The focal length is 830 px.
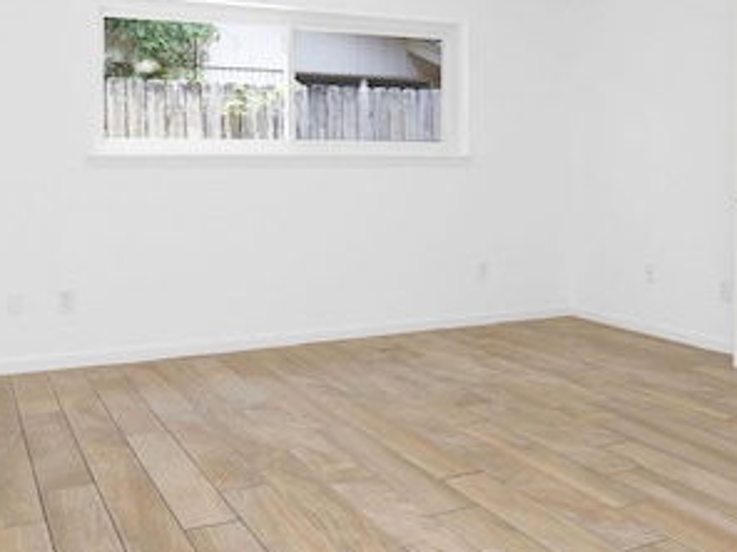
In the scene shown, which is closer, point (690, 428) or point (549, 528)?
point (549, 528)

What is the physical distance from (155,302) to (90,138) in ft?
3.16

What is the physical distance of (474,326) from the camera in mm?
5530

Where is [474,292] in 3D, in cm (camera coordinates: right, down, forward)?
(71, 9, 559)

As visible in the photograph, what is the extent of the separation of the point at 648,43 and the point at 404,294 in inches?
88.0

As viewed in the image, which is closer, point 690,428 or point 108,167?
point 690,428

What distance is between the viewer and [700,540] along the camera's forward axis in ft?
8.00

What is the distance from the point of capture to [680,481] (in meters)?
2.88

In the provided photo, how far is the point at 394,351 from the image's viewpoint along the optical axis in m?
4.83

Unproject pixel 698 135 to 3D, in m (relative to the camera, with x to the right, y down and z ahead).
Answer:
(1.97, -0.85, 4.88)

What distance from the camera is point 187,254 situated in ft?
15.3

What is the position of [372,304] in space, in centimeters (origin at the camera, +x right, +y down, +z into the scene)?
(2, 16, 524)

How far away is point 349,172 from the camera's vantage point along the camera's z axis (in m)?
5.09

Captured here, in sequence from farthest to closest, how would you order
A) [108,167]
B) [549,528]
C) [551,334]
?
[551,334] > [108,167] > [549,528]

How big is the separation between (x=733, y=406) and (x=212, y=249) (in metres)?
2.79

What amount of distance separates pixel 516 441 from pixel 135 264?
2338 millimetres

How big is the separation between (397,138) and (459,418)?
2334 mm

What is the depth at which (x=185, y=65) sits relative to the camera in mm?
4731

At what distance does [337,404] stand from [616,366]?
1.61 meters

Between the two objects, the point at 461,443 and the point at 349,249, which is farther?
the point at 349,249

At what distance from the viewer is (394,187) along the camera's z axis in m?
5.23

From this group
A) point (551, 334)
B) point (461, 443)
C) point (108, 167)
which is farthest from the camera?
point (551, 334)

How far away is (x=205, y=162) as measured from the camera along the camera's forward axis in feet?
15.3
